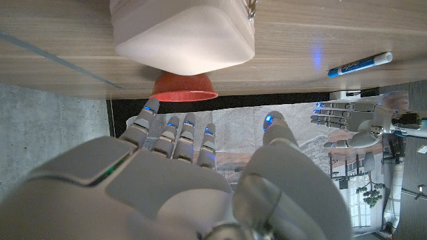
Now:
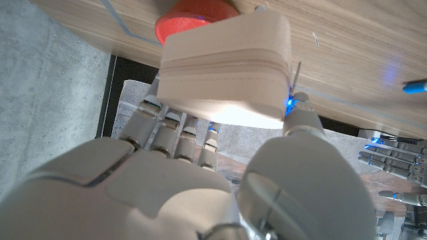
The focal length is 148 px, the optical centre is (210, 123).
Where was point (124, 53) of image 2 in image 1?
[117, 97]
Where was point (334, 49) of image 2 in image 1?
[270, 68]
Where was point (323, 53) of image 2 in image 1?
[265, 71]
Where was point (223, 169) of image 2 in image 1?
[225, 163]
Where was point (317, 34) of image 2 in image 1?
[255, 66]
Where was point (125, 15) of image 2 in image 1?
[119, 82]
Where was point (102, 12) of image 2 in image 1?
[101, 84]
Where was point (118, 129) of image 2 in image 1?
hidden
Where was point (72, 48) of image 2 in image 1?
[75, 108]
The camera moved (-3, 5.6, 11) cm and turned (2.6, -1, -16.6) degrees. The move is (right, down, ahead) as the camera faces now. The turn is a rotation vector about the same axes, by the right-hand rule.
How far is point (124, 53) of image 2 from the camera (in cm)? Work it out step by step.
Match in image 1: (117, 97)
Lens distortion: small, but non-square pixels can throw off triangulation
Estimated depth ≈ 55.2 cm
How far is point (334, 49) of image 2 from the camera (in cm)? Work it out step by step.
Match in image 1: (270, 68)
Lens distortion: small, but non-square pixels can throw off triangulation
Estimated depth ≈ 24.7 cm
